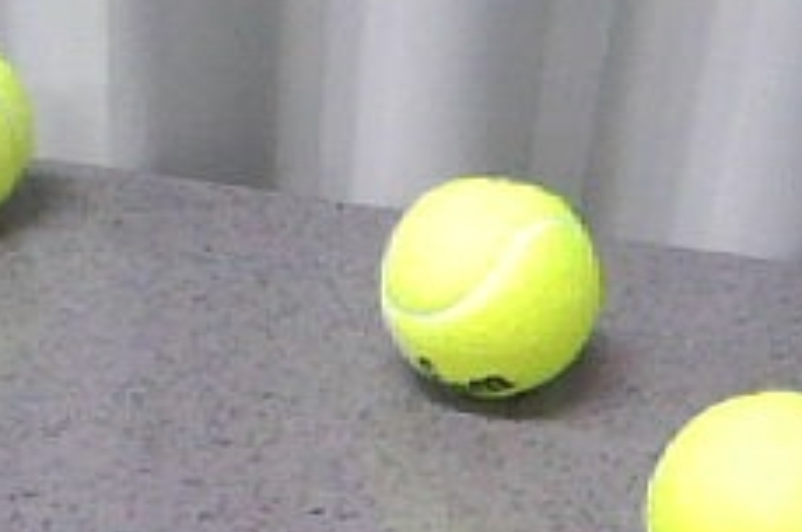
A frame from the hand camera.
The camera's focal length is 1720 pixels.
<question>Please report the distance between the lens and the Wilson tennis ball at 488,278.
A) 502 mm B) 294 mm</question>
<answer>A</answer>
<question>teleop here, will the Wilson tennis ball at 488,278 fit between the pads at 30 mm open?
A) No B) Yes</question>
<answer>A</answer>
